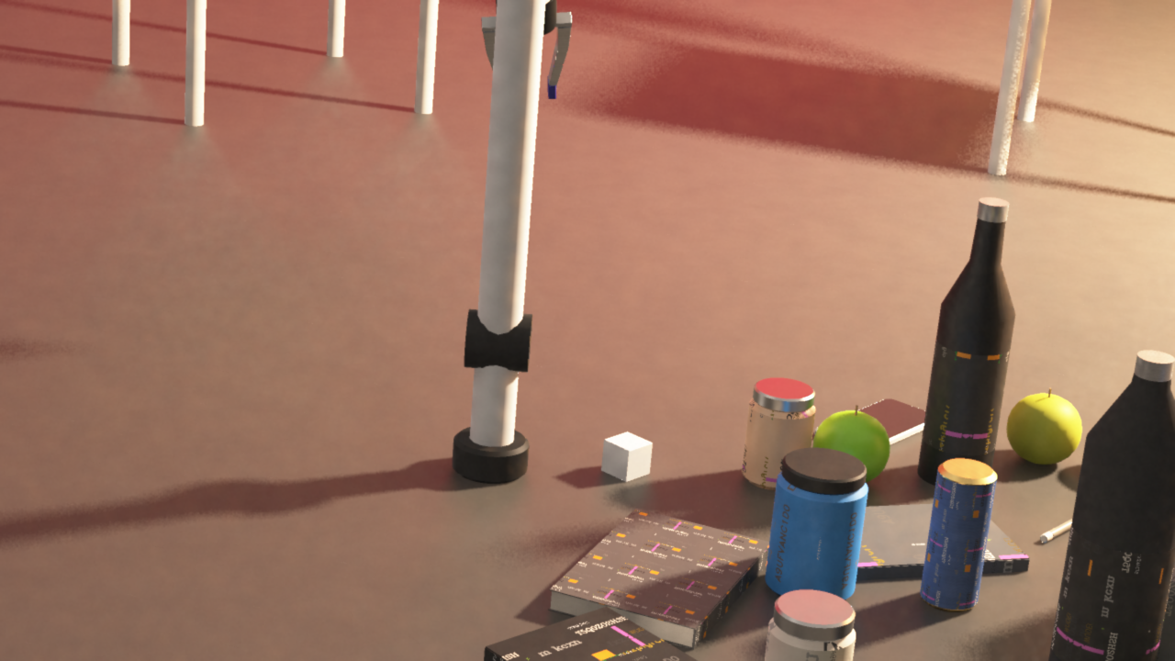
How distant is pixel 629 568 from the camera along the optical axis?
80.22 inches

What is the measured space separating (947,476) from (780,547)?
0.536ft

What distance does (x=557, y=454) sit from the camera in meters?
2.32

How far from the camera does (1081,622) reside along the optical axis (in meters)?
1.87

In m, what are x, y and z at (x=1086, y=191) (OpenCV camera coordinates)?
(0.768, -0.214, 3.450)

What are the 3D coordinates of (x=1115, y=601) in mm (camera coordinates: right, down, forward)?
(436, 224, 1849)

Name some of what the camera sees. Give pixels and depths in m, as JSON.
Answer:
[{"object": "bottle", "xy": [970, 353], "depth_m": 2.267}]

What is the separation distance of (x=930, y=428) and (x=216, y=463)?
2.394 ft

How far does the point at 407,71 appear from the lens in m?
3.83

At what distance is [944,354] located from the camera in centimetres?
228.5

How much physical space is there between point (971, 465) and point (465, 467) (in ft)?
1.68

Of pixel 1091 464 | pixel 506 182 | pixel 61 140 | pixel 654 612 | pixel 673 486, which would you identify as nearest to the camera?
pixel 1091 464

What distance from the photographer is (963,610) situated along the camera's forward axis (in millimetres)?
2049

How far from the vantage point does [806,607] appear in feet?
5.64

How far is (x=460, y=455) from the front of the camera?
2.24 m

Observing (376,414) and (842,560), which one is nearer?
(842,560)

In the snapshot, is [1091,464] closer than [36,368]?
Yes

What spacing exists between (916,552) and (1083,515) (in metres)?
0.30
